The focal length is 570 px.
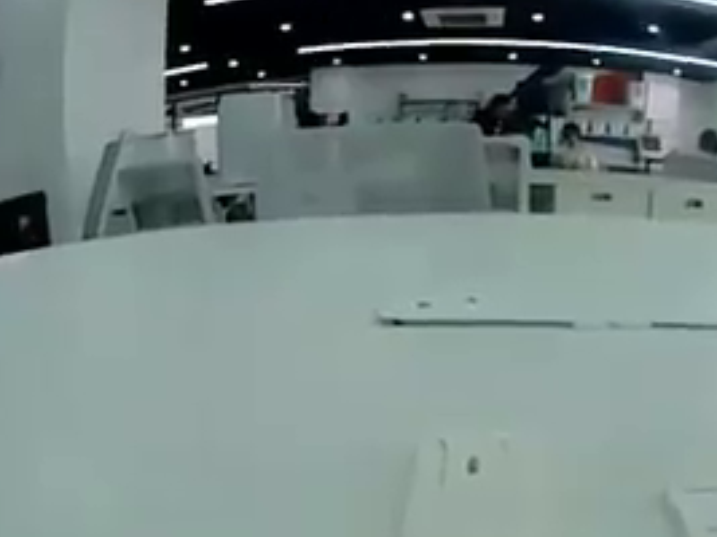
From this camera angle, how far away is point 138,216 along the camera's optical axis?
8.113 feet

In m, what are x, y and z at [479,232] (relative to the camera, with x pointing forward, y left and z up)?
(0.756, -0.161, 0.051)

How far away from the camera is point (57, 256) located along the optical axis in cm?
96.8

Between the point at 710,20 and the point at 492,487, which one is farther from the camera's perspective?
the point at 710,20

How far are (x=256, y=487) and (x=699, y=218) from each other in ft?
7.916

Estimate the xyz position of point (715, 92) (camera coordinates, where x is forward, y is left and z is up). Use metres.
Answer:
(4.936, -3.567, 2.039)

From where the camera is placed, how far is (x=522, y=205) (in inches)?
83.15

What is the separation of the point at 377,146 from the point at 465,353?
836 mm

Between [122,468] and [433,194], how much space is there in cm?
94.2

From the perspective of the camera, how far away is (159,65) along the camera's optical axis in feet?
10.472

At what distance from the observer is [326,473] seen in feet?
0.671

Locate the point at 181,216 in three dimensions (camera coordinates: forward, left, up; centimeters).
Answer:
(243.3, 78.4, 25.0)

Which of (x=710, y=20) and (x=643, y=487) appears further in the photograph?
(x=710, y=20)

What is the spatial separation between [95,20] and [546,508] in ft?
10.010

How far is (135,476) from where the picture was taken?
0.693 feet

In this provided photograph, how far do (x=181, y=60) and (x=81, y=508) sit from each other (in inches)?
251.93

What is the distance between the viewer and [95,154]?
2646mm

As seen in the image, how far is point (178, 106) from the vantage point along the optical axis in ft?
19.318

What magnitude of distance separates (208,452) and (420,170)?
3.047 feet

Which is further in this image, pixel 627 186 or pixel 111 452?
pixel 627 186

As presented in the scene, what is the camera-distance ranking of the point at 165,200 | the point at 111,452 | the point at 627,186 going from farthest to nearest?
1. the point at 165,200
2. the point at 627,186
3. the point at 111,452

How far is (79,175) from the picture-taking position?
2.516 m

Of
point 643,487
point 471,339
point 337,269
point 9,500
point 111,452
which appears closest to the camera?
point 643,487
